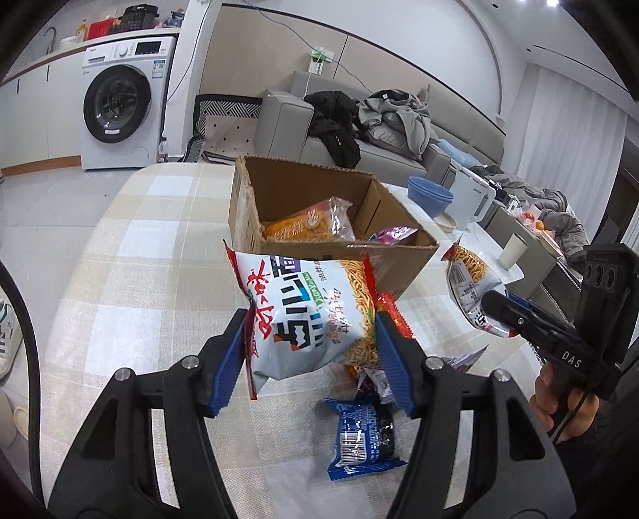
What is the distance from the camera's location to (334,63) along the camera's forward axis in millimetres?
2022

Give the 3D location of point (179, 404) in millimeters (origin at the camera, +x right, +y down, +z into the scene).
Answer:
(-42, 47, 57)

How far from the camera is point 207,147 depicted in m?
2.18

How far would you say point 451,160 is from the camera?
2372 mm

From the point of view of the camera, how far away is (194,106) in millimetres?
1891

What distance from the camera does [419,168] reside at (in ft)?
6.99

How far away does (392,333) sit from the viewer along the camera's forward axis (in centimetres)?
10.5

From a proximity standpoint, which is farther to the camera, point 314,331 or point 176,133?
point 176,133

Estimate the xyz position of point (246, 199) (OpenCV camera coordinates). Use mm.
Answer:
(-77, -59, 267)

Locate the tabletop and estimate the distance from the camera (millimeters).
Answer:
(132, 279), 266 millimeters

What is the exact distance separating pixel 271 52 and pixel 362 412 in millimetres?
2690

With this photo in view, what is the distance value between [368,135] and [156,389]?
2.42 metres

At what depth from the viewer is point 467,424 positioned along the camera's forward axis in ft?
0.76

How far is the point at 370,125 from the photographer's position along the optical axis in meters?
2.09

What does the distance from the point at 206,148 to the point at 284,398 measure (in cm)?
250.0

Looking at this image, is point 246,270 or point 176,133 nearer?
point 246,270

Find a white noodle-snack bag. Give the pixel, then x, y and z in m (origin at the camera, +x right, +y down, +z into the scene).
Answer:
(308, 315), at (-0.003, 0.031, 0.115)

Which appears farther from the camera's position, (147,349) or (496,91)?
(496,91)

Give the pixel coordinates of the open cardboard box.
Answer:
(320, 223)

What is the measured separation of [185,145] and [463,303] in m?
2.25
